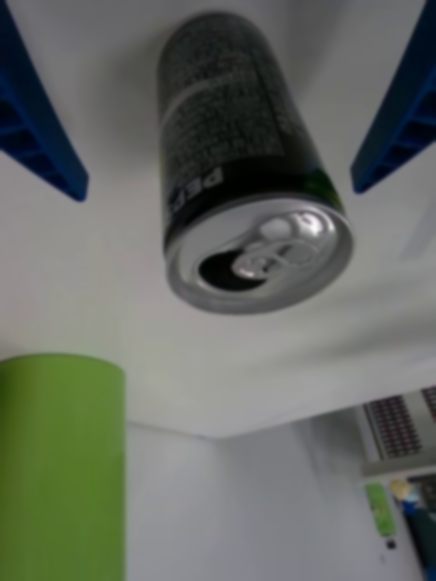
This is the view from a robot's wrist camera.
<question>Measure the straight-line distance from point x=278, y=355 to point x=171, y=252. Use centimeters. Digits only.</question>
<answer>36.8</answer>
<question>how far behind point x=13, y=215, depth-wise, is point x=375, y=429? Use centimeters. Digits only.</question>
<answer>119.9</answer>
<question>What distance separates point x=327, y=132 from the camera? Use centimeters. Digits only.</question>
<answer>18.4</answer>
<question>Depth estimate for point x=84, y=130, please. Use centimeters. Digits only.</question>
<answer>16.6</answer>
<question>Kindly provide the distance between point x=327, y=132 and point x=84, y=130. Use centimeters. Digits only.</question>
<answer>12.1</answer>
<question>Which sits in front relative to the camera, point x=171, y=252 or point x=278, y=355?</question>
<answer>point x=171, y=252</answer>
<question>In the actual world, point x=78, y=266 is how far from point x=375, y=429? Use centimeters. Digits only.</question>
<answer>147.2</answer>
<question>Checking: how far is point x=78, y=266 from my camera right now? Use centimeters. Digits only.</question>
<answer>24.8</answer>
